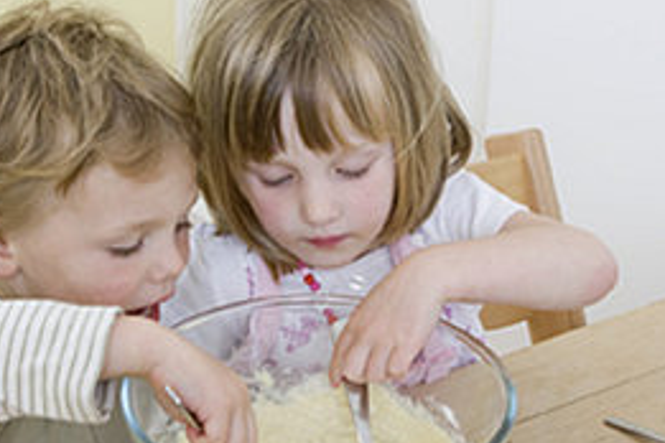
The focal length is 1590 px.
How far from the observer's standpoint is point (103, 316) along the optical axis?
40.6 inches

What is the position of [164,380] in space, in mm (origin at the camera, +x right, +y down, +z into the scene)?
(-108, 103, 1028)

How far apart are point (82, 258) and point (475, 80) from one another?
4.49 feet

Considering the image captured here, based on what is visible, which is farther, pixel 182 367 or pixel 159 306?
pixel 159 306

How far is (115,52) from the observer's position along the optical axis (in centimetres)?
124

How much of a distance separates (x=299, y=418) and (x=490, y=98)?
136cm

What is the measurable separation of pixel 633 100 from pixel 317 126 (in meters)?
1.02

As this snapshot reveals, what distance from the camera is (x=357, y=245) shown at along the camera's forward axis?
1.37 meters

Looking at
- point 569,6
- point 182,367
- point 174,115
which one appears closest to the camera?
point 182,367

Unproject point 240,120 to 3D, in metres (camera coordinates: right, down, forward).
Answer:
(-0.07, -0.08, 1.27)

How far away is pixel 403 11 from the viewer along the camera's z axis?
133cm

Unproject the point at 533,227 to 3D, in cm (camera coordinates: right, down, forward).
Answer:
(17, 1, 137)

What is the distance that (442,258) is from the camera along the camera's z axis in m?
1.24

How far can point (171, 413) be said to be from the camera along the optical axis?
1.06 metres

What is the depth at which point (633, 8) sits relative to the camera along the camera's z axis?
2130 mm

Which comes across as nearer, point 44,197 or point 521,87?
point 44,197

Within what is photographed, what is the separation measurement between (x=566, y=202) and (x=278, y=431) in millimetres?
1260

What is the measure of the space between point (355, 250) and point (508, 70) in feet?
3.48

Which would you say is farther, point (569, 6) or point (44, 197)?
point (569, 6)

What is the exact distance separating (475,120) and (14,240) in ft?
4.51

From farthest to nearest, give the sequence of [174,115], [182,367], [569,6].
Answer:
[569,6] > [174,115] > [182,367]

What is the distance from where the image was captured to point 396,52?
130 centimetres

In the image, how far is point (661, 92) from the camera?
213cm
